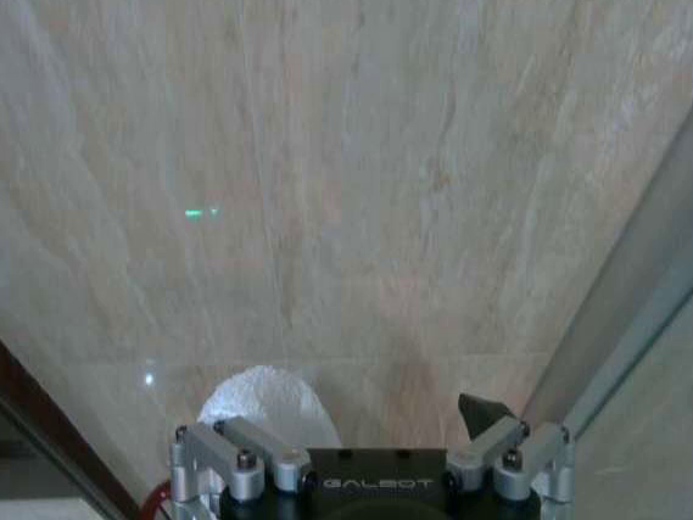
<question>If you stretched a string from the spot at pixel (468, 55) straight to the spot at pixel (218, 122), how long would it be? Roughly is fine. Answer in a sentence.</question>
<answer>My estimate is 6 inches.</answer>
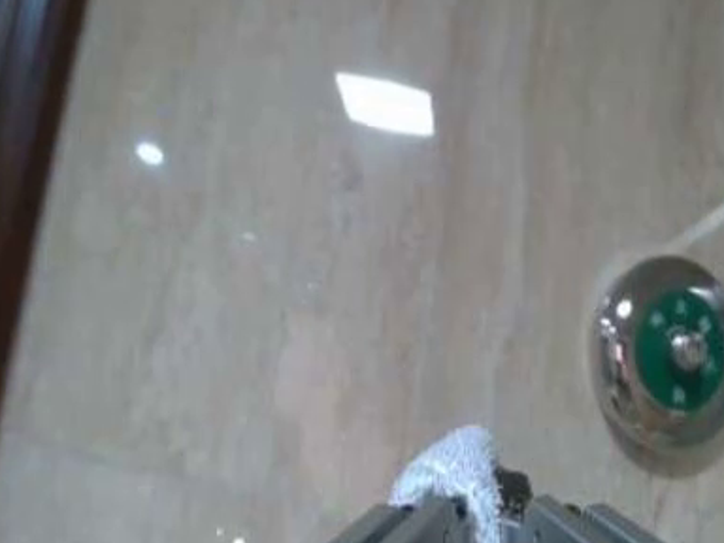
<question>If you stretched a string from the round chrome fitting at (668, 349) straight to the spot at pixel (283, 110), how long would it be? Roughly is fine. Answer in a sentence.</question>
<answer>My estimate is 10 inches.</answer>
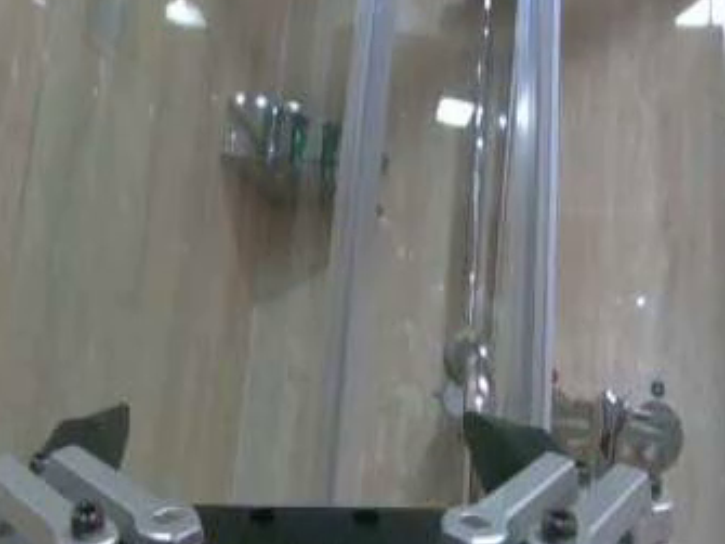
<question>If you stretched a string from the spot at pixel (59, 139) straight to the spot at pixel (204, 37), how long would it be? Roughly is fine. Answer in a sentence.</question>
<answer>My estimate is 13 inches.</answer>
